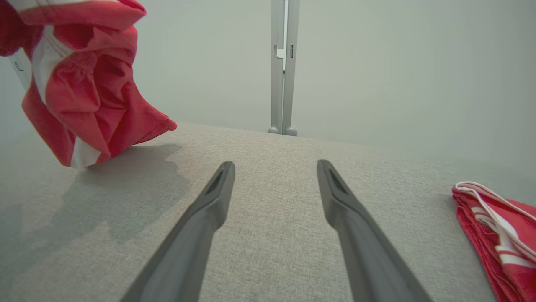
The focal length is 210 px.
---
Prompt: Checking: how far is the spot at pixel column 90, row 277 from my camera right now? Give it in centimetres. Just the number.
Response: 16.7

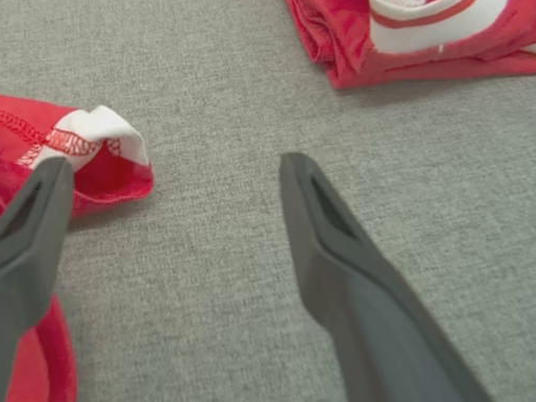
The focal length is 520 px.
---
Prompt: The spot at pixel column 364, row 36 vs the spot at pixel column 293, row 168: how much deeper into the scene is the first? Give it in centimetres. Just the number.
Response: 9.0

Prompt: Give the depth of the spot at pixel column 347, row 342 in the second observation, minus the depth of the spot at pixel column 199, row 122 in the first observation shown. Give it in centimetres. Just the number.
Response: -73.6

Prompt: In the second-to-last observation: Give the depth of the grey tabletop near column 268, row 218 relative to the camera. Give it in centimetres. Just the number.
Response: 21.7

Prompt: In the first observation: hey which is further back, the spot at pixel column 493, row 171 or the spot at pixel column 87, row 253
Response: spot at pixel column 493, row 171

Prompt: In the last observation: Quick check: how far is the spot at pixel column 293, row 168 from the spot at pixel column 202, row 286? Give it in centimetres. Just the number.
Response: 6.7

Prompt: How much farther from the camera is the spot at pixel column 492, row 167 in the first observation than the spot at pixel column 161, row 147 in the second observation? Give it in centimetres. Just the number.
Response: 15.2

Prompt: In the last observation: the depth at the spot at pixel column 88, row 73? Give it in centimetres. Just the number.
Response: 20.6

